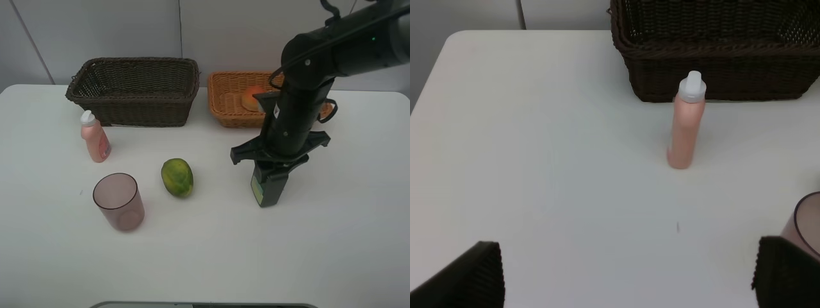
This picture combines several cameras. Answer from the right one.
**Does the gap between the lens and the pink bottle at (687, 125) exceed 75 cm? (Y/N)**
N

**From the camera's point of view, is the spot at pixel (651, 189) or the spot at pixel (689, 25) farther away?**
spot at pixel (689, 25)

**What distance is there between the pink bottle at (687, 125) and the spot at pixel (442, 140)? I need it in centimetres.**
30.7

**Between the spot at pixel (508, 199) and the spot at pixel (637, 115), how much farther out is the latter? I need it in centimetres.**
9.1

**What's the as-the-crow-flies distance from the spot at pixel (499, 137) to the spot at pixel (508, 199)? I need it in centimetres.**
10.1

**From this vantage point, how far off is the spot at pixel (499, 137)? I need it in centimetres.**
50.1

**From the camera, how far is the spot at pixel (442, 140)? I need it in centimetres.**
49.5

